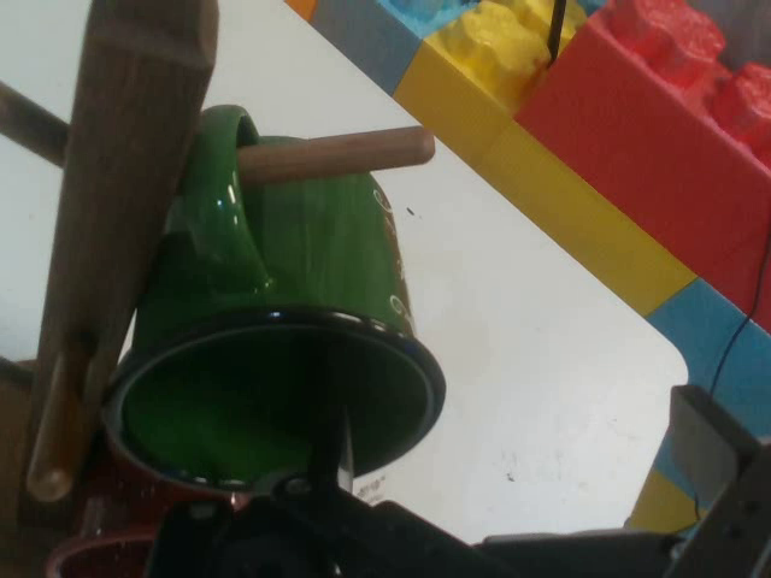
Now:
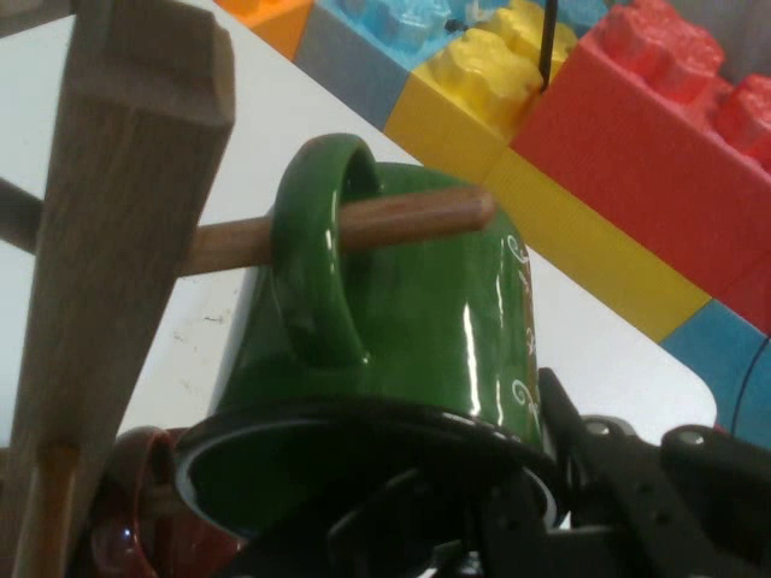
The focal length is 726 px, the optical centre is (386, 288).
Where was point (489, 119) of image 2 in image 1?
[496, 91]
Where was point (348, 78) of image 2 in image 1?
[362, 43]
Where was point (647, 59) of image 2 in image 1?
[650, 42]
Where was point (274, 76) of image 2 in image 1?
[291, 36]
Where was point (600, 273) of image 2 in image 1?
[592, 247]
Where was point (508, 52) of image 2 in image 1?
[519, 26]
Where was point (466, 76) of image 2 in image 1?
[476, 47]
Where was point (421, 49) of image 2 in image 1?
[434, 18]
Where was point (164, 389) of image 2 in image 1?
hidden
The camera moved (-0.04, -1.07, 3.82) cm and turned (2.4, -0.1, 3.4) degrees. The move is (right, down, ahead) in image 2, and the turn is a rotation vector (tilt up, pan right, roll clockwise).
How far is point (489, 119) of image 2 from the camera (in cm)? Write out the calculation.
Same point in image 1: (496, 91)
Lens distortion: small
Corrected for the turn = (496, 91) rotated by (-2.4, 0.1, -3.4) degrees = (485, 117)
Shift in x = 485 - 489 = -4 px, too small to triangulate
Estimated depth ≈ 88.6 cm
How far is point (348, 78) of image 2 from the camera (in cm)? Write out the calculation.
Same point in image 1: (362, 43)
Lens distortion: small
Corrected for the turn = (362, 43) rotated by (-2.4, 0.1, -3.4) degrees = (350, 78)
Shift in x = 350 - 348 = 2 px, too small to triangulate
Estimated depth ≈ 93.3 cm
